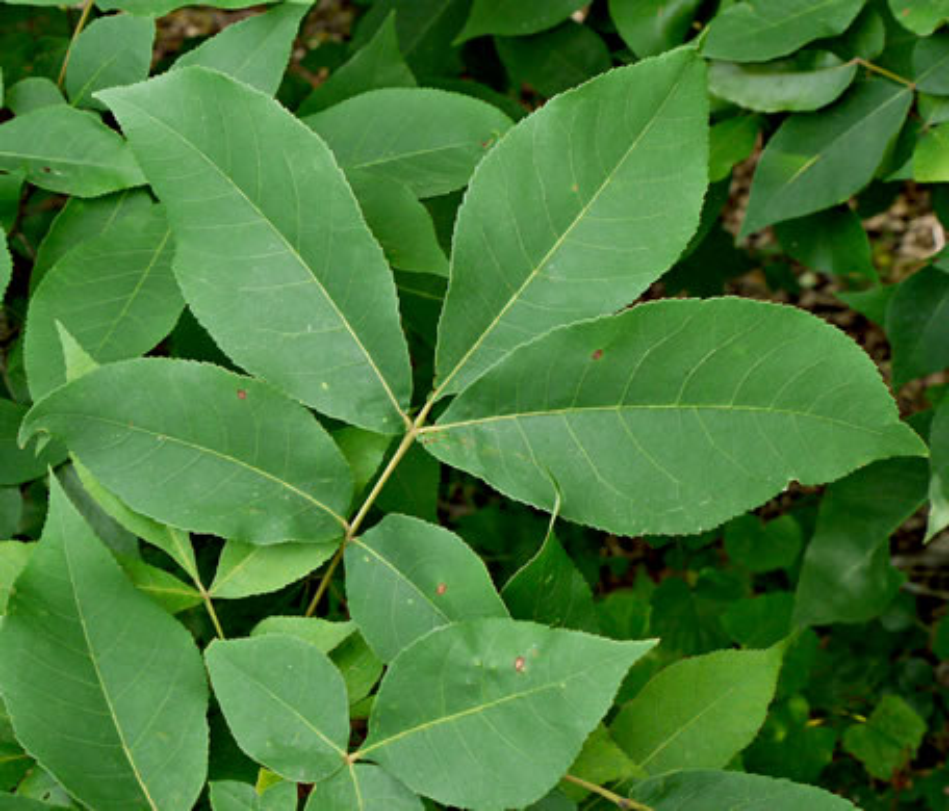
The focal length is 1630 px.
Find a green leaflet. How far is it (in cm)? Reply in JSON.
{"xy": [673, 416], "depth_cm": 46.6}
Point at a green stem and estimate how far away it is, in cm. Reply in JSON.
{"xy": [369, 502], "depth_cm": 48.8}
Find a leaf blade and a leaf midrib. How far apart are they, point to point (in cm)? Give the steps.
Leaf blade: at (273, 229), depth ~ 48.3 cm
Leaf midrib: at (652, 408), depth ~ 46.7 cm
Offset in the image plane ~ 12.3 cm
Depth offset = 48.3 - 46.7 = 1.6 cm
Distance = sqrt(offset in the image plane**2 + depth offset**2) = sqrt(12.3**2 + 1.6**2) = 12.4 cm
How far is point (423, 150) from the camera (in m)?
0.573
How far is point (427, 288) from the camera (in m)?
0.603
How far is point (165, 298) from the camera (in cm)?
53.6
